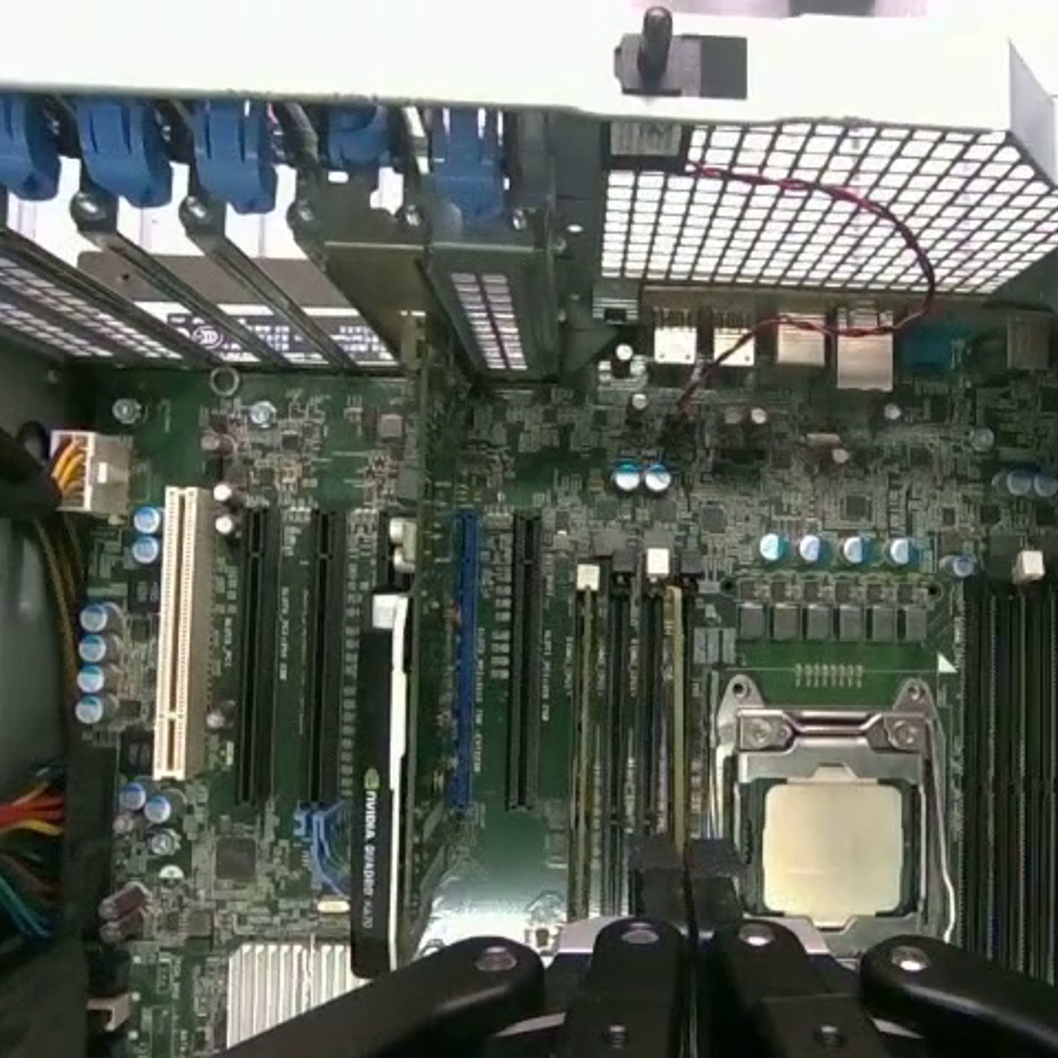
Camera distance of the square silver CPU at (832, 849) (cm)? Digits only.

26.6

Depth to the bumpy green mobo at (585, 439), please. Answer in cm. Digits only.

27.6

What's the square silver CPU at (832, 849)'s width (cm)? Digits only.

4.4

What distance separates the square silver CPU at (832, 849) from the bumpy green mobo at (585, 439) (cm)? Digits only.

14.8

